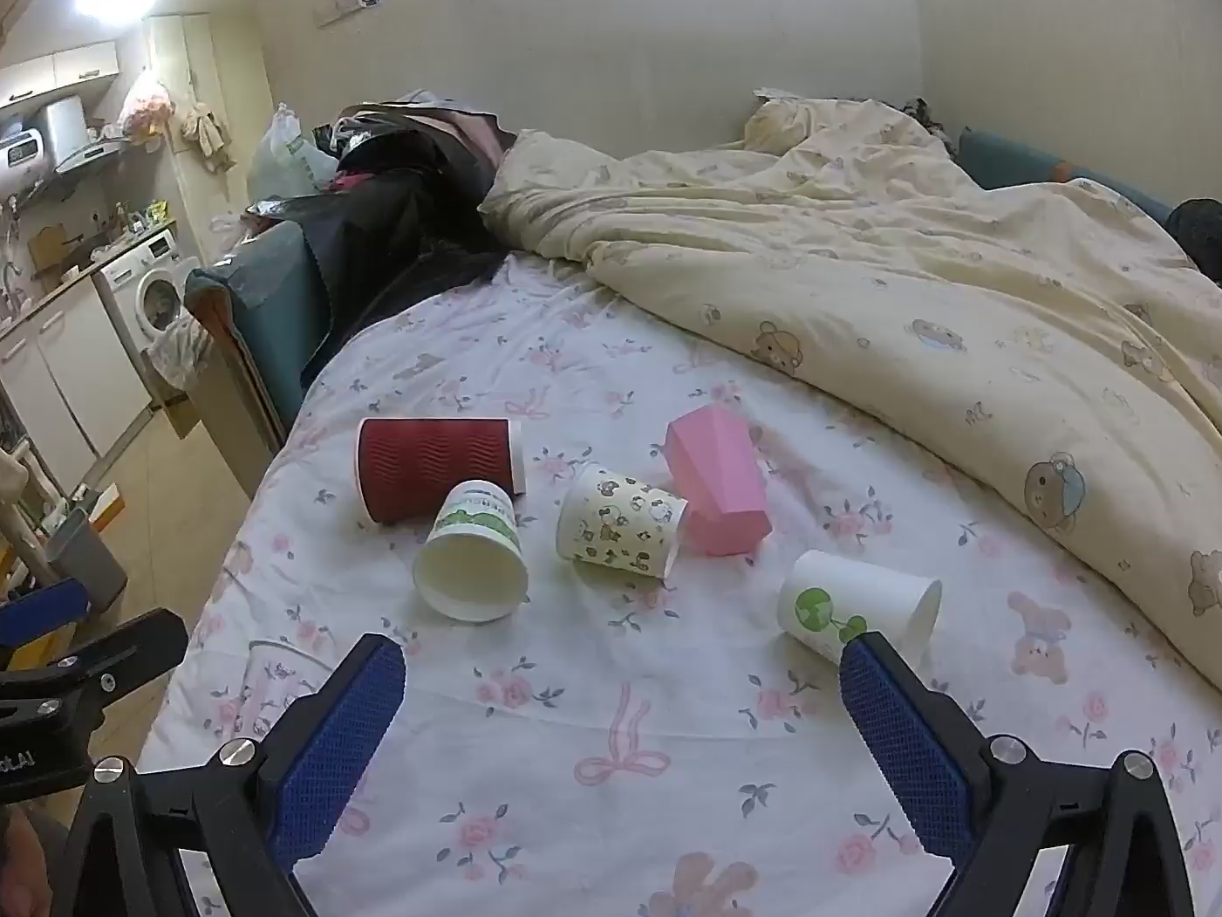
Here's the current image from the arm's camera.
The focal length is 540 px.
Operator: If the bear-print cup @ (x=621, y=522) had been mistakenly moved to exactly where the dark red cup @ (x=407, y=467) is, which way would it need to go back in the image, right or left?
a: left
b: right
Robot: b: right
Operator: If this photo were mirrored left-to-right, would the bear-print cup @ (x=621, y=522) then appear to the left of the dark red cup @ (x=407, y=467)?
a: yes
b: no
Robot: a: yes
